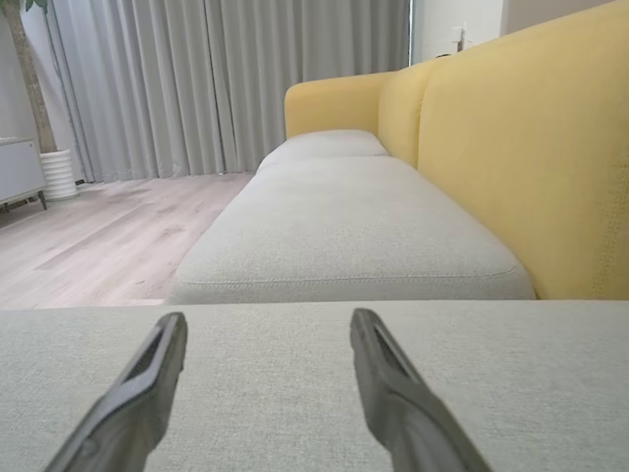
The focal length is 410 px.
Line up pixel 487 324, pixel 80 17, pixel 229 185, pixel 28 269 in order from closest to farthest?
1. pixel 487 324
2. pixel 28 269
3. pixel 229 185
4. pixel 80 17

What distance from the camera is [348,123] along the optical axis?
2869mm

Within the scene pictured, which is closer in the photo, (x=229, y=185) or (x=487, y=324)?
(x=487, y=324)

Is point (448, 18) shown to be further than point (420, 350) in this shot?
Yes

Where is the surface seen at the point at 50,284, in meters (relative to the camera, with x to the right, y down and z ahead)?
(-1.026, 0.182, 1.489)

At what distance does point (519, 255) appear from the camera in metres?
0.72

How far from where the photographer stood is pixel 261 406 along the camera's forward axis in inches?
10.61

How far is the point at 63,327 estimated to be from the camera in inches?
15.99

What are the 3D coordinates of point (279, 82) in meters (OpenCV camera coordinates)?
(-0.303, -1.258, 3.599)

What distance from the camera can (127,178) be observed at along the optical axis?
3.81 m

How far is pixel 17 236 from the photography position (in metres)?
2.19

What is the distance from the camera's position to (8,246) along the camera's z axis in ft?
6.59

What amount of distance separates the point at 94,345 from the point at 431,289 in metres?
0.45

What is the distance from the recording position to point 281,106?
3.65 metres

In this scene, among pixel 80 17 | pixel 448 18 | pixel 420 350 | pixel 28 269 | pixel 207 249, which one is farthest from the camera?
pixel 80 17

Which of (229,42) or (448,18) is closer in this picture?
(448,18)

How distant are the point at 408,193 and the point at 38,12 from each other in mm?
3912

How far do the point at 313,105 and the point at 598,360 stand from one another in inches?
110.54

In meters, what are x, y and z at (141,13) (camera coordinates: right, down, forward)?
(-1.415, -1.816, 3.461)

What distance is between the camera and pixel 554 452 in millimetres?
236

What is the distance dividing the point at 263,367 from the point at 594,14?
688 millimetres

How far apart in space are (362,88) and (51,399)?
109.14 inches

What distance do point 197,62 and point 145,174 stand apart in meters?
1.08
